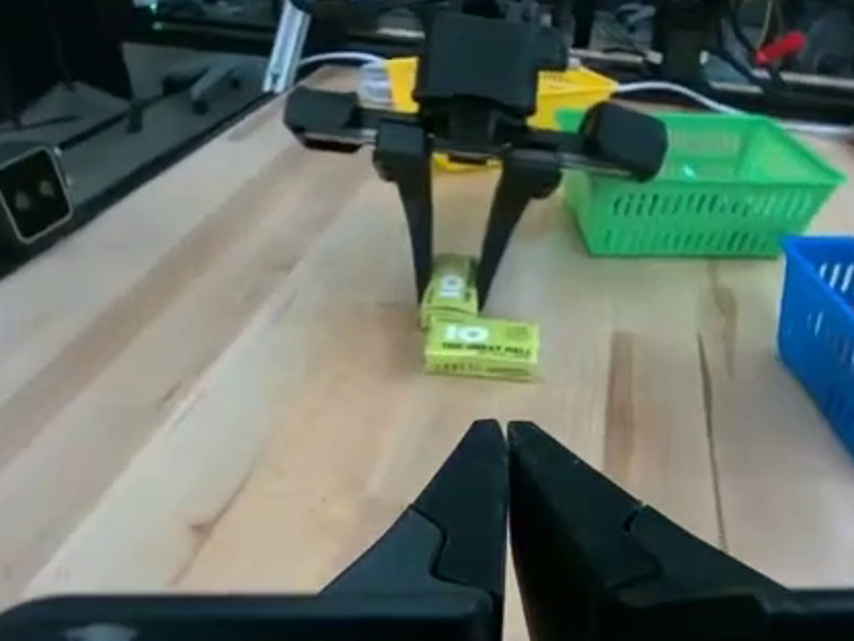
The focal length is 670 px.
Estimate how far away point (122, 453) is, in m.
0.26
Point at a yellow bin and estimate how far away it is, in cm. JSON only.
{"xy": [573, 89], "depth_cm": 50.0}
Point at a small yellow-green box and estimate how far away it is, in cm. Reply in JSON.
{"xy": [479, 348], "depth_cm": 30.9}
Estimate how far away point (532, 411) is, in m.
0.29
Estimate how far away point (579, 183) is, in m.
0.41
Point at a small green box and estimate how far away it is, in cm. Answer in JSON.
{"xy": [742, 185], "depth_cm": 37.4}
